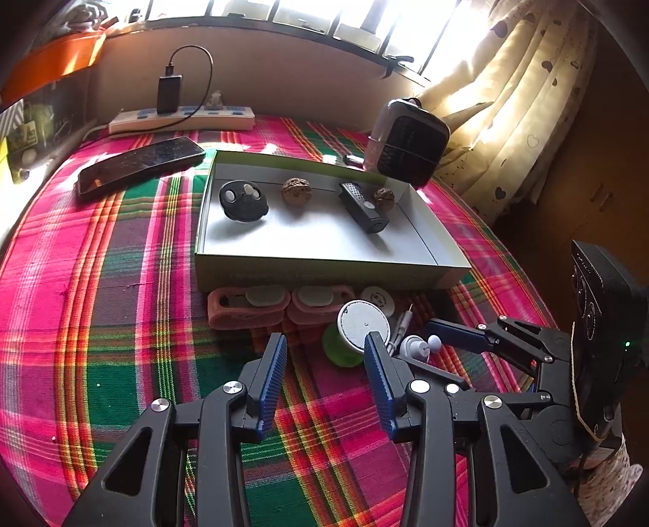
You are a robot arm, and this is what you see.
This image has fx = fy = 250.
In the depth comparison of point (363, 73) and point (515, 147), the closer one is point (363, 73).
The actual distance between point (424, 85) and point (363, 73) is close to 19.3 centimeters.
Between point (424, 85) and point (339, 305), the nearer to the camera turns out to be point (339, 305).
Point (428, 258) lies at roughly 26.4 centimeters from the camera.
